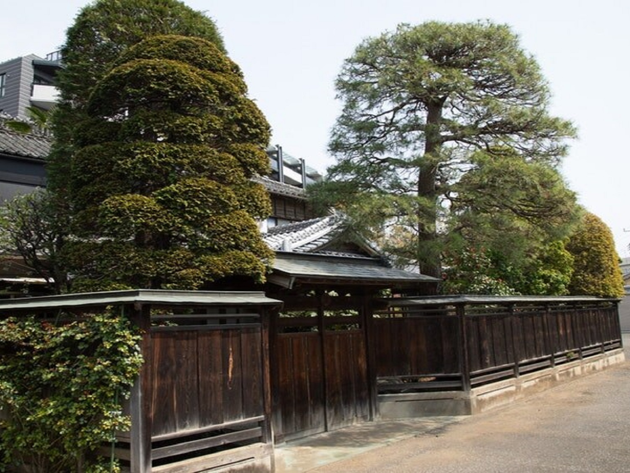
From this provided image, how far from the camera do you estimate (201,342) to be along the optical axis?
691cm

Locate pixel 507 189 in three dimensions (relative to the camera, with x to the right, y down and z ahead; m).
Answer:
(3.98, -0.97, 11.74)

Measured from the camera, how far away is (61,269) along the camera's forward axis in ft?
30.1

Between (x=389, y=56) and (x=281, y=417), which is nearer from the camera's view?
(x=281, y=417)

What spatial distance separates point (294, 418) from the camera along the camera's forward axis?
9.67 meters

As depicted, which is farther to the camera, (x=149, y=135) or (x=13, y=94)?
(x=13, y=94)

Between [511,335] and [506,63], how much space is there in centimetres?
653

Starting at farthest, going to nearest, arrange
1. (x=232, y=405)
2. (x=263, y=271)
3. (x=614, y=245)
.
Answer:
(x=614, y=245) > (x=263, y=271) > (x=232, y=405)

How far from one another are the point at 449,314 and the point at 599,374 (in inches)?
332

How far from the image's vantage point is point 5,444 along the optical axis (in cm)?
645

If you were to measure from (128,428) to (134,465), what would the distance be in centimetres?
40

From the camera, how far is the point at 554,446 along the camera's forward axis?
872cm

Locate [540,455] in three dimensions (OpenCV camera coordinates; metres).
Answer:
(3.27, 3.18, 8.26)

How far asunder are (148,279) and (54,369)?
6.33 feet

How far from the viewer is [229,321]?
764 cm

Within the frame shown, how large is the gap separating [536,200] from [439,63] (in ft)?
12.3

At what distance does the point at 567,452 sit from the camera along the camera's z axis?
27.4 feet

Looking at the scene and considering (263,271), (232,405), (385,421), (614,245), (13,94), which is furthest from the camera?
(13,94)

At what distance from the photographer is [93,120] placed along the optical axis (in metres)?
8.74

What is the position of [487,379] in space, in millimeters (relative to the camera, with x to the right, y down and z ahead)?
(3871, 3208, 12701)

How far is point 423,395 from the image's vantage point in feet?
38.9

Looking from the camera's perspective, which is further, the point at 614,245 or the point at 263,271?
the point at 614,245

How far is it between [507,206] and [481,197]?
78 cm
